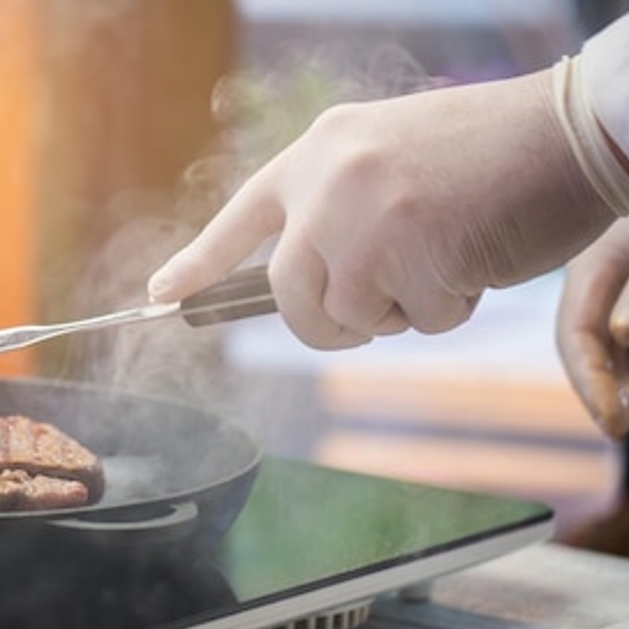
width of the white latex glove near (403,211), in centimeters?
9.4 cm
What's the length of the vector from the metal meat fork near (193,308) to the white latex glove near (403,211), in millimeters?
97 mm
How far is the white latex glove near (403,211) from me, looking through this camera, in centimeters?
112.0 cm
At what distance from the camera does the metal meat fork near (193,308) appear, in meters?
1.163 m
